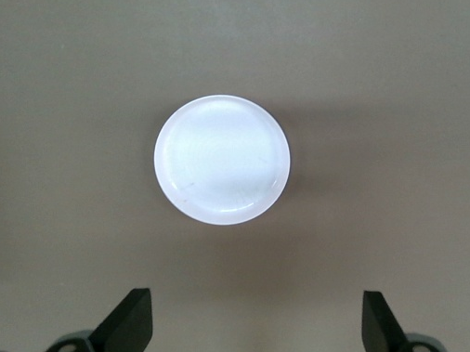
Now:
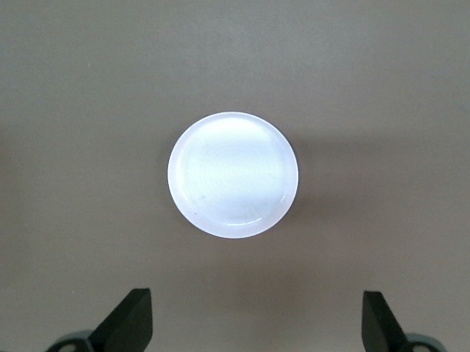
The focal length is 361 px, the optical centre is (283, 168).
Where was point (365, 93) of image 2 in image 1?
[357, 72]
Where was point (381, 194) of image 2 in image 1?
[374, 176]
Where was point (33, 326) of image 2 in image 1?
[23, 320]
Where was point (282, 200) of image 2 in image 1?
[274, 184]
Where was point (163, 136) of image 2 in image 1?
[148, 121]
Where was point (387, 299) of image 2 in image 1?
[381, 279]
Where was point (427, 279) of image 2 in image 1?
[420, 258]
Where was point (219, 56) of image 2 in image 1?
[204, 35]
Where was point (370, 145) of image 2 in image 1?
[362, 126]
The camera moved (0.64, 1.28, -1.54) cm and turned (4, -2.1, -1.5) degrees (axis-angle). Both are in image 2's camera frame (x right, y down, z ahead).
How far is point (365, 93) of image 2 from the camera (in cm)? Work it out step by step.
Same point in image 1: (357, 72)
Lens distortion: small
Without the rotation = (357, 72) rotated by (-4, 2.1, 1.5) degrees = (372, 100)
Disparity in x = 372 - 365 = 7 px, too small to triangulate
Depth by eye ≈ 51.3 cm
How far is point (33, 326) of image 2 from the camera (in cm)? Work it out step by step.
Same point in image 1: (23, 320)
Lens distortion: small
Without the rotation = (23, 320) rotated by (-4, 2.1, 1.5) degrees = (31, 339)
Disparity in y = 339 - 326 = 13 px
Pixels from centre = 339 - 168 = 171 px
Depth = (focal length × move down - pixels from centre × move ahead) / disparity = (361 × 1.28 - 171 × (-1.54)) / 13 = (462.08 - (-263.34)) / 13 = 725.42 / 13 = 55.8 cm
